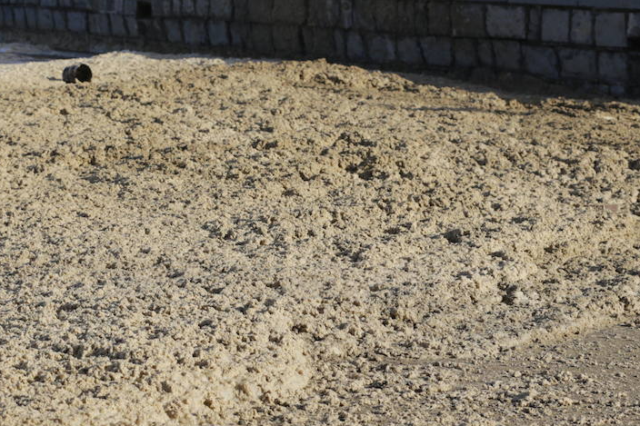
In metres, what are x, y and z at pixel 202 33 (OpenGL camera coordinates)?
(-1.95, 2.98, -24.53)

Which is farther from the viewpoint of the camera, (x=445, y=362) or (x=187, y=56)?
(x=187, y=56)

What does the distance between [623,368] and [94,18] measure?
21.6 metres

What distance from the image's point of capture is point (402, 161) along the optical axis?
38.5ft

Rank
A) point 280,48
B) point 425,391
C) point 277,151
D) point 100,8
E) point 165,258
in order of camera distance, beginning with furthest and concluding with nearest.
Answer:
1. point 100,8
2. point 280,48
3. point 277,151
4. point 165,258
5. point 425,391

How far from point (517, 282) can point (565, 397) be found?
2.13m

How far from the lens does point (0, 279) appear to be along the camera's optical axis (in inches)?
331

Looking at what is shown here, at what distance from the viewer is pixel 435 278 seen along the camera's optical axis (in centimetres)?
845

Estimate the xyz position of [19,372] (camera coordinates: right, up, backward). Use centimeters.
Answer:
(-131, -70, -645)

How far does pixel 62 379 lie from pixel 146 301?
1.38 meters

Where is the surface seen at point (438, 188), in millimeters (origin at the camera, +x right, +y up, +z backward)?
(859, 179, -10886)

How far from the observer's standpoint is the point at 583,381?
668cm

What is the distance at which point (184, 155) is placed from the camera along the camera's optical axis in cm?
1235

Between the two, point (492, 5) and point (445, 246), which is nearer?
point (445, 246)

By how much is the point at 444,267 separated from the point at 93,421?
3316mm

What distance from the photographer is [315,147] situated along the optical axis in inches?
493

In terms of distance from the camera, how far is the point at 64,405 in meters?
6.03

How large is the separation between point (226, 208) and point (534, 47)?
31.3 ft

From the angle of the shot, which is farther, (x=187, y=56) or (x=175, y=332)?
(x=187, y=56)

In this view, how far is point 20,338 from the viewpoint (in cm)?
706

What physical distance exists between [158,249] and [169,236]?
41cm

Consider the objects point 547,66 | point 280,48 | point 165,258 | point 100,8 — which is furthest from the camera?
point 100,8

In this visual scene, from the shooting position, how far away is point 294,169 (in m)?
11.6
